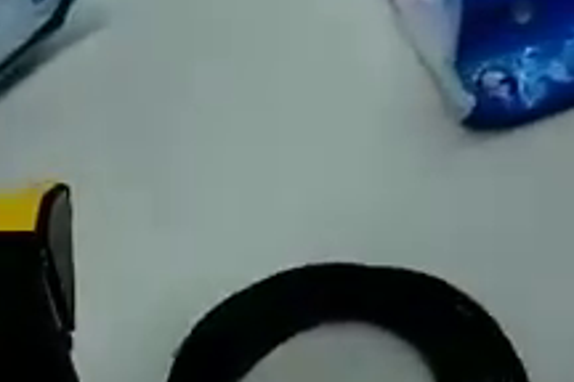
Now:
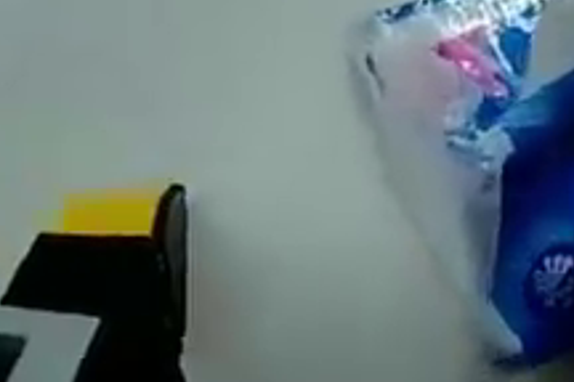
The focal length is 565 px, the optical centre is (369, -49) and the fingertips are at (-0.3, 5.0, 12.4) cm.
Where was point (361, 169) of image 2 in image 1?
[383, 31]
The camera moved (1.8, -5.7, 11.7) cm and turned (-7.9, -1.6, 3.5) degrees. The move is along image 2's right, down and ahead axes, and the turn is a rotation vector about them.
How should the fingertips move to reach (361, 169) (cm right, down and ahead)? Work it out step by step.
In image 1: (383, 31)
Lens distortion: large, but it mostly cancels out here
Without the rotation = (383, 31) rotated by (7.9, 1.6, -3.5) degrees = (401, -49)
Parallax in y = -49 - 169 = -218 px
Pixels from centre = -49 - (-49) = 0 px
Depth = (focal length * move down - pixels from centre * move ahead) / parallax = (565 * (-5.7) - 0 * 11.7) / (-218) = (-3220.5 - 0) / (-218) = -3220.5 / (-218) = 14.8 cm
Right of the camera ~ -0.2 cm
Down from the camera ~ 6.0 cm
From the fingertips = (right, down, depth) - fingertips = (-0.2, 6.0, 14.8) - (-0.3, 5.0, 12.4) = (0.1, 1.0, 2.4) cm
Between the fingers? no
